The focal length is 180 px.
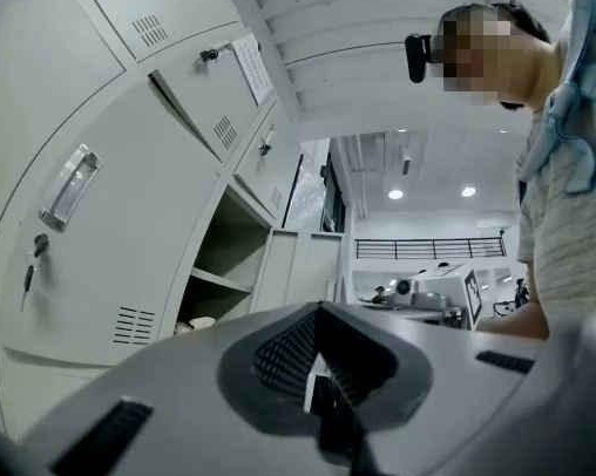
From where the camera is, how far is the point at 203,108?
0.975ft

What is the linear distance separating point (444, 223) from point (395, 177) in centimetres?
275.2

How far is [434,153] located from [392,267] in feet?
12.556

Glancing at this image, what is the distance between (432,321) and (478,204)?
7342 millimetres

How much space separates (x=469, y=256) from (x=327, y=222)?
525.0cm

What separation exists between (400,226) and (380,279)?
6.611ft

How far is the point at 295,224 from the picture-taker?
2.688 ft

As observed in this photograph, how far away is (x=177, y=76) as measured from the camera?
21.8cm

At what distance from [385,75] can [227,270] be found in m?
1.765

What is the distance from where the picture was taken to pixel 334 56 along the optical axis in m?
0.967

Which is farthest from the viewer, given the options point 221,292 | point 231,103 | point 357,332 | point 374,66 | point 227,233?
point 374,66

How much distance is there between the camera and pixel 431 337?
5.9 centimetres

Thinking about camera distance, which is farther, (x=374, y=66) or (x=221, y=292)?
(x=374, y=66)

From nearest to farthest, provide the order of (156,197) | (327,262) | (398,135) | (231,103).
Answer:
(156,197)
(231,103)
(327,262)
(398,135)

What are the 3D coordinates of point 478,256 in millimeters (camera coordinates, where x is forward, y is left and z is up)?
(4307, -6040, -797)

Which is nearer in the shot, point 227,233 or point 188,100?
point 188,100

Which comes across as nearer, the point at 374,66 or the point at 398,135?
the point at 374,66

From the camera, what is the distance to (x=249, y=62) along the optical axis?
37.7 centimetres

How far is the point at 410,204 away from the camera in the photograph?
525.1 cm

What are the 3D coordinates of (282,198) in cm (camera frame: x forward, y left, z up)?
(65.5, 6.1, 14.7)

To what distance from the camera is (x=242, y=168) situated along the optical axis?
1.413ft

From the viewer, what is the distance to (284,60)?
1.073m

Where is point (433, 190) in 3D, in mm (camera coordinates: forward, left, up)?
(4387, -4136, 1387)
